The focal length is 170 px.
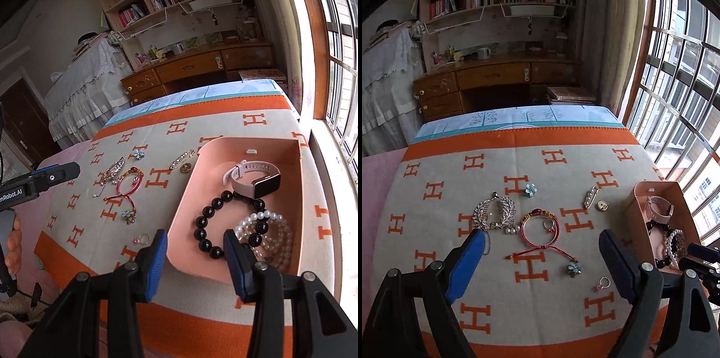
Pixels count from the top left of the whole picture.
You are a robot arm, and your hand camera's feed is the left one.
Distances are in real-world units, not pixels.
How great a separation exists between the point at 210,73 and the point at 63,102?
1.683 m

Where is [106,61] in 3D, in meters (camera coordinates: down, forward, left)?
(-1.057, 1.136, 0.674)

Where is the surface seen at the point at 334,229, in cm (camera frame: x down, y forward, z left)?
(17.5, 39.4, -56.4)

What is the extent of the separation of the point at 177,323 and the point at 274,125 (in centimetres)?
34.8

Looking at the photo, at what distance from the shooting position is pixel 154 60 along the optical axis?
126.0 centimetres

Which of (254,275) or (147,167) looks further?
(147,167)

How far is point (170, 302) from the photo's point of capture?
0.510 feet

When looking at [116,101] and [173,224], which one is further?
[116,101]

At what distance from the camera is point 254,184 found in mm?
168

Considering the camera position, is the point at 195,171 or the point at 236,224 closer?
the point at 236,224

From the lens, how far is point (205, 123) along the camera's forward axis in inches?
13.79

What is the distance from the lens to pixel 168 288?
169 millimetres

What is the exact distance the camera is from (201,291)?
0.152 meters

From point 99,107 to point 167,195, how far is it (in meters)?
1.497

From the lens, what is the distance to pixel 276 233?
15.0 centimetres

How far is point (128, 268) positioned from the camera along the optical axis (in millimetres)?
73

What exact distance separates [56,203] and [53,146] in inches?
93.90
